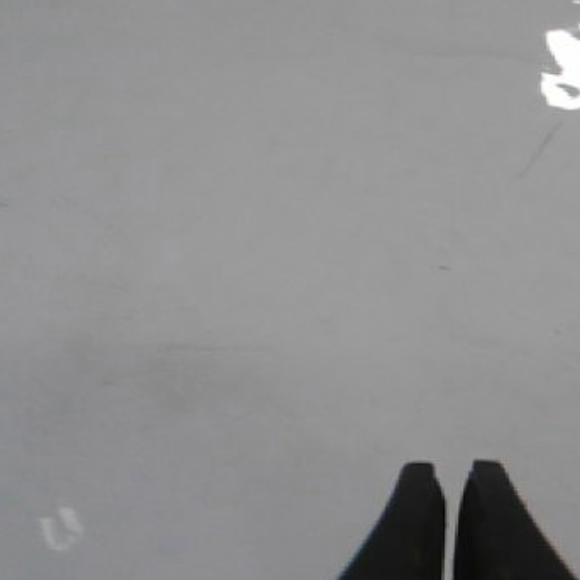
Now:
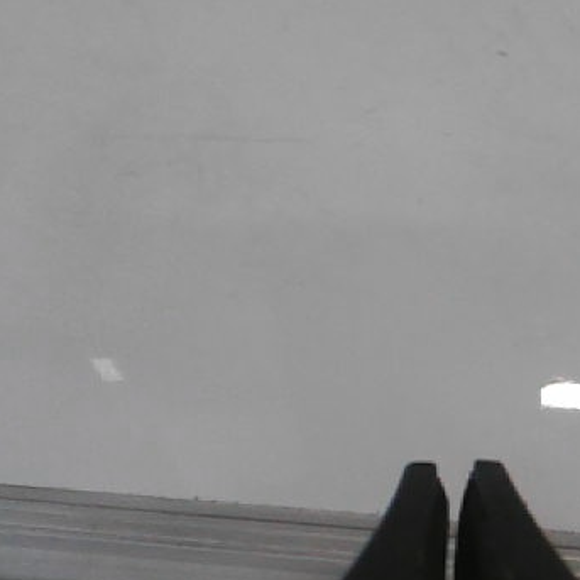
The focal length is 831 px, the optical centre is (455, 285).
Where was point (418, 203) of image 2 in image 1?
[369, 411]
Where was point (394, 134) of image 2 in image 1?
[347, 348]
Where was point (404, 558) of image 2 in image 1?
on the gripper
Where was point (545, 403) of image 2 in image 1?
out of view
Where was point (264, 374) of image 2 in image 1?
out of view
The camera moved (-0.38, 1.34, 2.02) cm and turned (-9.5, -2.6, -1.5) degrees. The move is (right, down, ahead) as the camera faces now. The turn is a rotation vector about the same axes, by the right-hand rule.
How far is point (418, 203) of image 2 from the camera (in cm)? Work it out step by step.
Match in image 1: (369, 411)
Lens distortion: small
With the camera's turn undone = (369, 411) rotated by (9.5, 2.6, 1.5) degrees = (406, 270)
Shift in y = 270 - 203 = 67 px
Pixels from centre = 270 - 285 = -15 px
Depth = (focal length * move down - pixels from centre * move ahead) / shift = (831 * 1.34 - (-15) * 2.02) / 67 = (1113.54 - (-30.3)) / 67 = 1143.84 / 67 = 17.1 cm
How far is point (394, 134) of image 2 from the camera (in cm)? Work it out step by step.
Match in image 1: (347, 348)
Lens distortion: small
With the camera's turn undone = (347, 348) rotated by (9.5, 2.6, 1.5) degrees = (385, 208)
Shift in y = 208 - 134 = 74 px
Pixels from centre = 208 - 285 = -77 px
Depth = (focal length * move down - pixels from centre * move ahead) / shift = (831 * 1.34 - (-77) * 2.02) / 74 = (1113.54 - (-155.54)) / 74 = 1269.08 / 74 = 17.1 cm
